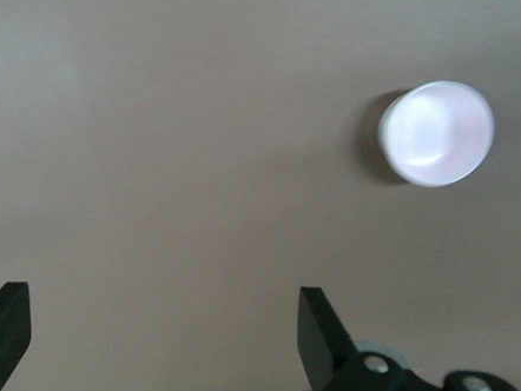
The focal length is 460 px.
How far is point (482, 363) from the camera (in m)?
0.609
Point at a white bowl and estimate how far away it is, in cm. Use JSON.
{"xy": [437, 128], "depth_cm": 54.5}
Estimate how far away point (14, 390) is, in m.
0.625
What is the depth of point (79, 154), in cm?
57.3
